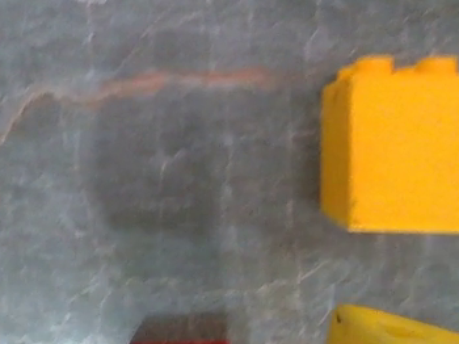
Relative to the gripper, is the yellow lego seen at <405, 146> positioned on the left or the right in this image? right
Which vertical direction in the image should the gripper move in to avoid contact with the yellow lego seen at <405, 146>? down
